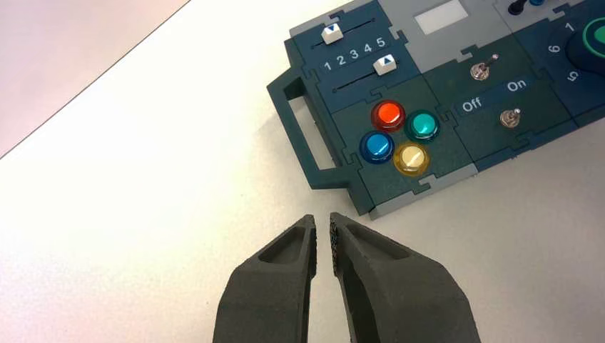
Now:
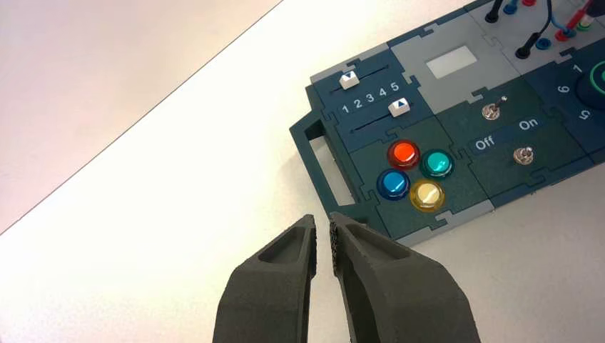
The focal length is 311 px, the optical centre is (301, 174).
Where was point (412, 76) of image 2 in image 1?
[399, 31]
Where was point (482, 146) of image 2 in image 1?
[469, 107]
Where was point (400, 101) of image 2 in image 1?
[386, 58]
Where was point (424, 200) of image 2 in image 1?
[408, 163]
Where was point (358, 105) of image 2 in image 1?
[341, 62]
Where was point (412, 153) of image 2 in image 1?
[397, 115]
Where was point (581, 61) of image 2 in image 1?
[573, 19]
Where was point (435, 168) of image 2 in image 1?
[420, 130]
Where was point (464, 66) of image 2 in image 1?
[454, 22]
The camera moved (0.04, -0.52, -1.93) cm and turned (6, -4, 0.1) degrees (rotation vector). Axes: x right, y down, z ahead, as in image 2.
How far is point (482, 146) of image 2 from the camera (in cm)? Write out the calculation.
Same point in image 1: (469, 107)
Lens distortion: small
Corrected for the turn = (469, 107) rotated by (-6, 4, -0.1) degrees = (495, 138)
Shift in x = 495 - 482 = 13 px
Pixels from centre = 495 - 301 = 194 px
Depth = (focal length × move right - pixels from centre × move ahead) / shift = (311 × 0.04 - 194 × (-1.93)) / 13 = (12.44 - (-374.42)) / 13 = 386.86 / 13 = 29.8 cm
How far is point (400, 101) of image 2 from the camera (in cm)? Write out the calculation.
Same point in image 1: (386, 58)
Lens distortion: small
Corrected for the turn = (386, 58) rotated by (-6, 4, -0.1) degrees = (406, 92)
Shift in y = 92 - 101 = -9 px, too small to triangulate
Estimated depth ≈ 32.2 cm
